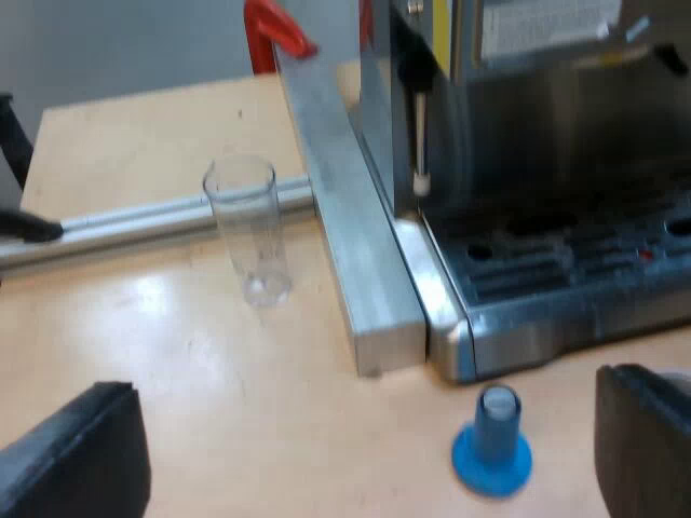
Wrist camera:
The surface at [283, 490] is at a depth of 42.6 centimetres.
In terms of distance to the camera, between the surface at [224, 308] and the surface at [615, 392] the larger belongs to the surface at [224, 308].
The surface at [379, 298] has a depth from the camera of 46.5 centimetres.
